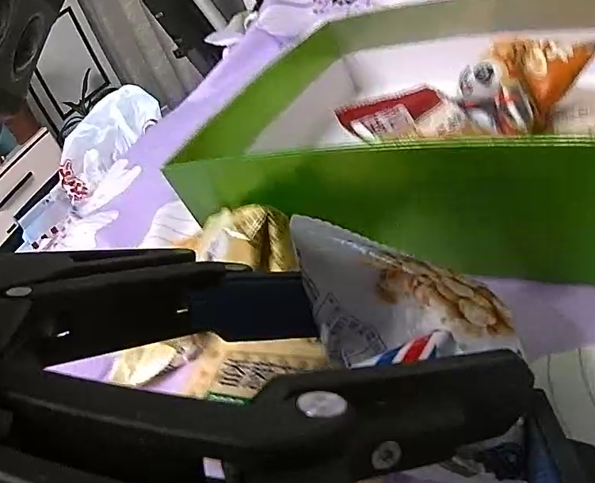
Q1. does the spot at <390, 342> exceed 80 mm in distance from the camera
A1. yes

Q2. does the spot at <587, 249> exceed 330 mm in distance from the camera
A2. no

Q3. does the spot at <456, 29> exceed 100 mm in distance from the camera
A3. yes

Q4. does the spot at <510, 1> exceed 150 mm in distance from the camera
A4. yes

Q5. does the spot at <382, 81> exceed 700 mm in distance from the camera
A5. no

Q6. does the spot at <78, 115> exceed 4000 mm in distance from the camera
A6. no

